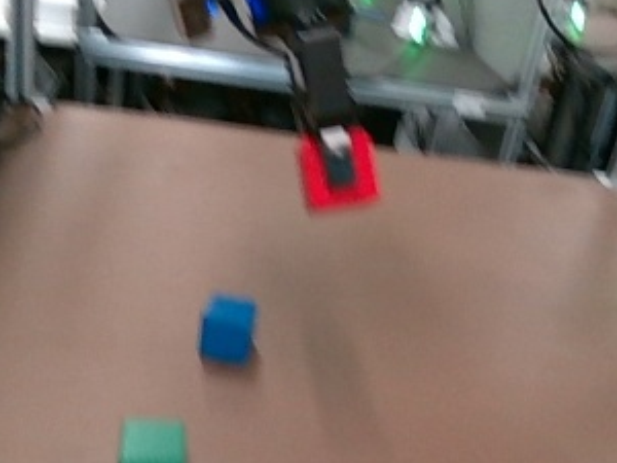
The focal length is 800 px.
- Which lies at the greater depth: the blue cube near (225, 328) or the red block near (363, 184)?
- The blue cube.
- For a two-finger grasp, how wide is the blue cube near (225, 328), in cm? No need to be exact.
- 5 centimeters.
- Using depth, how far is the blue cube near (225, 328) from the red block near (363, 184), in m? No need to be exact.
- 0.24 meters.
